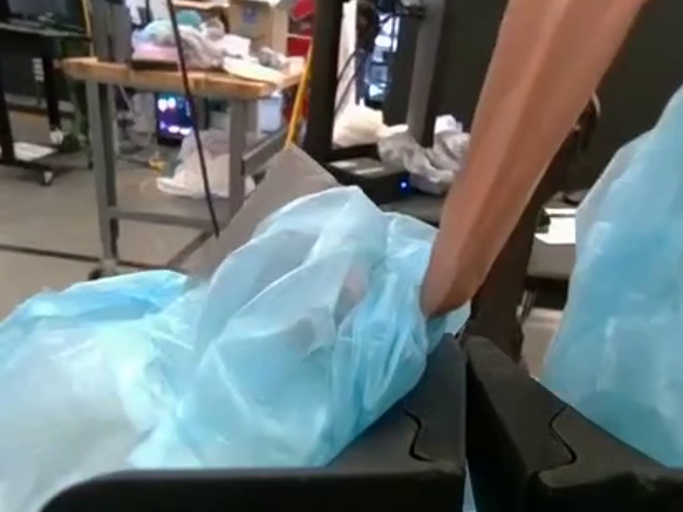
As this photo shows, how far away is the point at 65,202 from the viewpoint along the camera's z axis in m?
3.598

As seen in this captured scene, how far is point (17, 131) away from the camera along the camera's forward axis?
14.059 feet

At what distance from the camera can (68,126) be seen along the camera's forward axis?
416.6 cm

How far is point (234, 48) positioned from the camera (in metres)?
2.411

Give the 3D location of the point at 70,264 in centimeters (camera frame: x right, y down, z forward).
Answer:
(-133.1, 4.4, 288.1)

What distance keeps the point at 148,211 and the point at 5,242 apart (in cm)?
94.9

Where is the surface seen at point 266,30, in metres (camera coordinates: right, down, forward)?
(-0.350, -1.077, 2.668)

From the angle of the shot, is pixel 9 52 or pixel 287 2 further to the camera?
pixel 9 52

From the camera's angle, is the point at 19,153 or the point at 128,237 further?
the point at 19,153

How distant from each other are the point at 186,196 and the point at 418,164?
203.6 centimetres

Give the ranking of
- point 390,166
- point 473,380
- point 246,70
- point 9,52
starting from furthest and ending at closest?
1. point 9,52
2. point 246,70
3. point 390,166
4. point 473,380

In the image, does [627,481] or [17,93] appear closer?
[627,481]

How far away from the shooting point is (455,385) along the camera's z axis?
7.8 centimetres

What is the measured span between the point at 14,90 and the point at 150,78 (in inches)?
90.62

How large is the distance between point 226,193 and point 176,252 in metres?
0.594

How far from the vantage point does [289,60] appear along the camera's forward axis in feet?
8.751

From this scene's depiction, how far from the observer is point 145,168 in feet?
10.864

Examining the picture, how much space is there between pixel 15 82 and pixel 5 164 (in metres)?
0.562

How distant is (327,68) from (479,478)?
35.16 inches

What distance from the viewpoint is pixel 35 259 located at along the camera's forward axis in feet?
9.581

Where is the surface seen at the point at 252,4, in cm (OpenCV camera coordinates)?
(-41.0, -119.7, 266.2)

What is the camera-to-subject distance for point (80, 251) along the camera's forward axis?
3.000 metres

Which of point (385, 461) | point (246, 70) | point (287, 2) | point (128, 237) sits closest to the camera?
point (385, 461)
